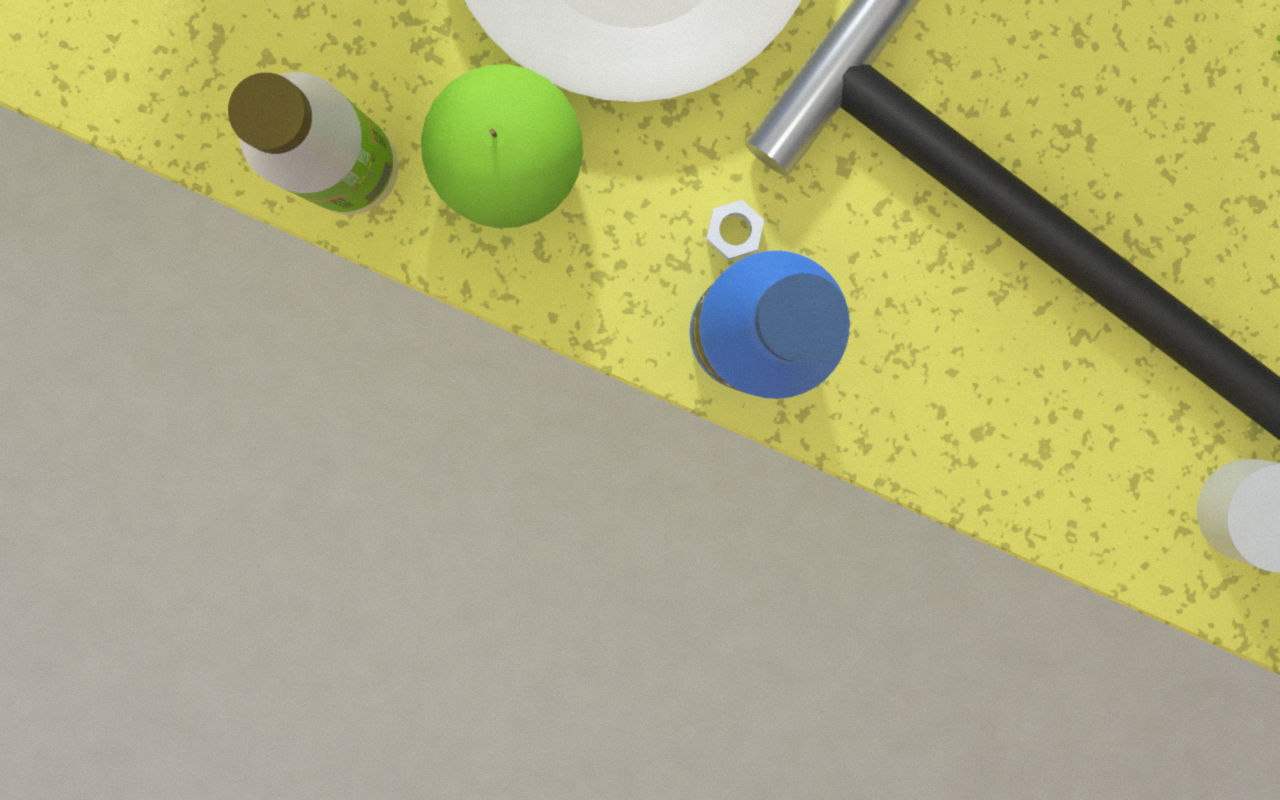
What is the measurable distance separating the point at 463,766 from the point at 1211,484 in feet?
2.82

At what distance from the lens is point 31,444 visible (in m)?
1.32

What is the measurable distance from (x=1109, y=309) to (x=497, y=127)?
0.31 meters

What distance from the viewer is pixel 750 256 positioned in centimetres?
54.4

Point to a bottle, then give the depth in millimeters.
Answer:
(771, 325), 453 millimeters

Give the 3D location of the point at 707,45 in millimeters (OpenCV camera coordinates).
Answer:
(33, -175, 666)

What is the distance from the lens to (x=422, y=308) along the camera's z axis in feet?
4.32

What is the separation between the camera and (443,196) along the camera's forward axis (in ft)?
2.08

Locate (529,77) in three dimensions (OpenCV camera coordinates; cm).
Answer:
(-5.1, -14.9, 62.5)

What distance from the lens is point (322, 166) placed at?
568mm

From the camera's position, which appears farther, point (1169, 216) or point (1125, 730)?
point (1125, 730)

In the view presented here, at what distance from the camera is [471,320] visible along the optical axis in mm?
1318

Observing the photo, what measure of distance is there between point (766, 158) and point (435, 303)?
70.2 cm

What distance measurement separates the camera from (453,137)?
61.4 centimetres

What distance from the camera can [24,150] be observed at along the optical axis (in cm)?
131.3

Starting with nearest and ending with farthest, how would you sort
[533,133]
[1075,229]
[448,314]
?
[533,133], [1075,229], [448,314]

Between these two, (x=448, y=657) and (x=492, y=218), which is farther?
(x=448, y=657)

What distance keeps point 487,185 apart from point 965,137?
0.803 ft
